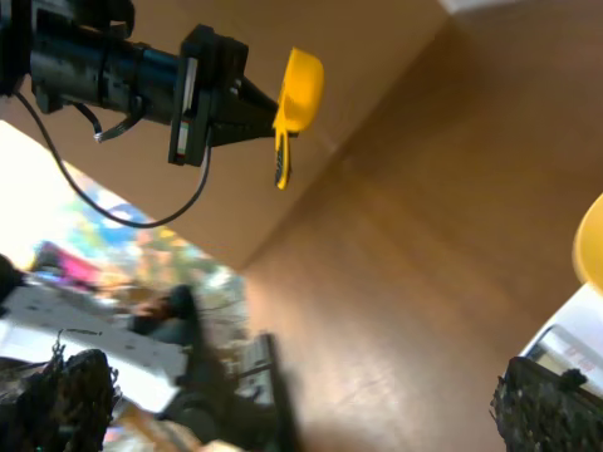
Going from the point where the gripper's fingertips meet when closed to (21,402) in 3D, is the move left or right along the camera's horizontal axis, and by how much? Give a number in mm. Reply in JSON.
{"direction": "left", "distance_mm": 49}

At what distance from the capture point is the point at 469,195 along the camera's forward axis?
1.743 feet

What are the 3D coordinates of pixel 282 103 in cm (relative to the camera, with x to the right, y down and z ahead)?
(-1.5, -9.7, 32.4)

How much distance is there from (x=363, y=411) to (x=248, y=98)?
0.355 meters

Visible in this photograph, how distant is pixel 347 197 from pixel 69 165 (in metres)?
0.636

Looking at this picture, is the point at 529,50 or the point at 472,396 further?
the point at 529,50

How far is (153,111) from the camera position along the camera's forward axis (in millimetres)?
326

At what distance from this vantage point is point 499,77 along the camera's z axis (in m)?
0.639

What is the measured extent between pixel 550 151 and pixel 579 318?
235 mm

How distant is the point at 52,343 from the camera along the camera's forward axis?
41.5 centimetres

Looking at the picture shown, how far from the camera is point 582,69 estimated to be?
1.641 feet

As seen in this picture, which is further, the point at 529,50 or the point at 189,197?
the point at 189,197

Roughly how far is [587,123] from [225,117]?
399mm

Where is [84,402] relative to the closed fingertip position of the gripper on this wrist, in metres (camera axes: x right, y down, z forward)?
(-0.047, 0.002, -0.010)

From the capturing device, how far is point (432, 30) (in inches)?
37.01

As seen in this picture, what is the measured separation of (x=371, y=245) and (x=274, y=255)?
13.30 inches

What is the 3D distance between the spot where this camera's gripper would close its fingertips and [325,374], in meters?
0.483

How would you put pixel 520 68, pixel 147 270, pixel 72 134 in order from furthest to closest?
pixel 147 270
pixel 72 134
pixel 520 68

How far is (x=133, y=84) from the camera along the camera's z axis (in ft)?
1.028

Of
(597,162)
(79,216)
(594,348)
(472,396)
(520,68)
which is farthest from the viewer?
(79,216)

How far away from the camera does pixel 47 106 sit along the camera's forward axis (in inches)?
13.15

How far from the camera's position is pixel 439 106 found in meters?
0.737

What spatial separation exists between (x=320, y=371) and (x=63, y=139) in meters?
0.775

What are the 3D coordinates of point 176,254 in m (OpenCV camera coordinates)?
(-0.705, 0.160, 2.319)

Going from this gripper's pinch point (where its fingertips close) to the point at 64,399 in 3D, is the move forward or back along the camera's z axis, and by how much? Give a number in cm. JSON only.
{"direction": "back", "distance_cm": 1.7}

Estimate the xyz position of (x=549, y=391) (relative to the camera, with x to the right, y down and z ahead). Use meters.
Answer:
(0.047, 0.032, 0.076)
